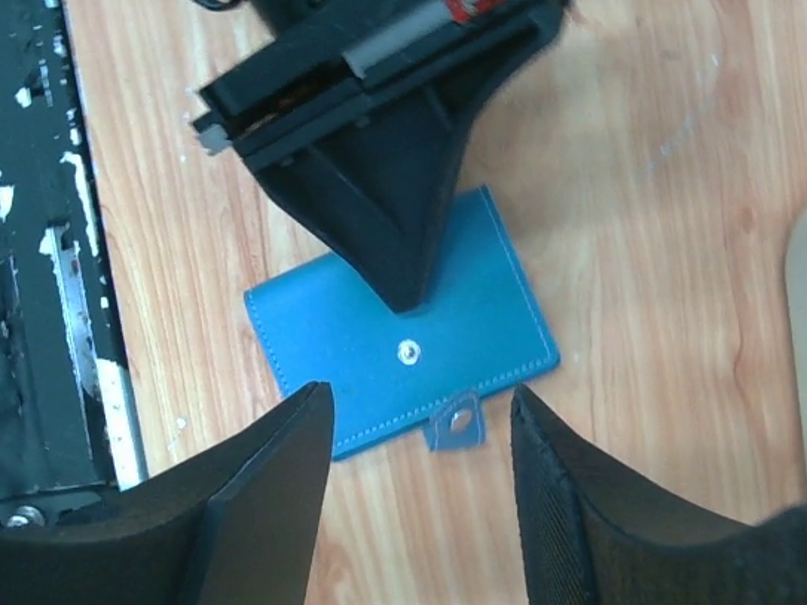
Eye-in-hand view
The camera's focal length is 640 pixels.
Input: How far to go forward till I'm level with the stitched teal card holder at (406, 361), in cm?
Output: 6.3 centimetres
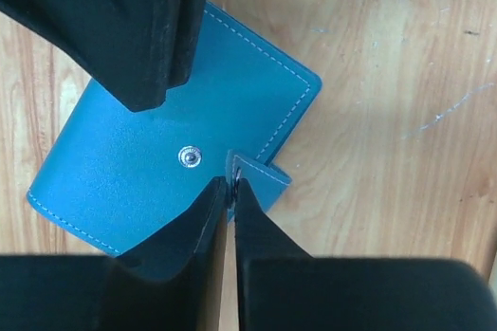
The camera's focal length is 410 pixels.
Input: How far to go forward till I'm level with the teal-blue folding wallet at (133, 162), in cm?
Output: 1.1 centimetres
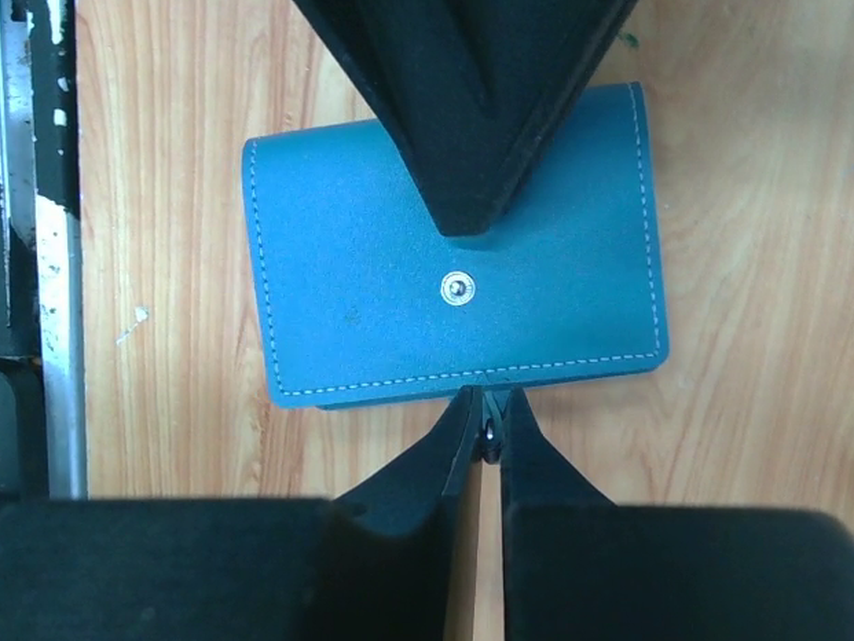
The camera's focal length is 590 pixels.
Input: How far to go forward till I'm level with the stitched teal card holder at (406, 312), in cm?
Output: 1.6 centimetres
